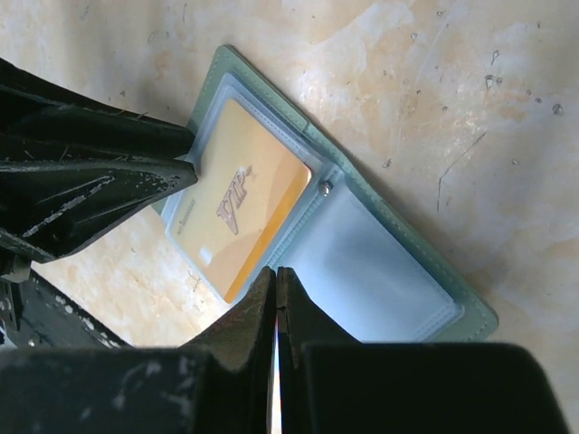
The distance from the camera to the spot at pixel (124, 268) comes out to 28 cm.
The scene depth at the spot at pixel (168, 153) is 20 cm.
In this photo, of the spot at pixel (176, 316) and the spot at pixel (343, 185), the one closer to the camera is the spot at pixel (343, 185).
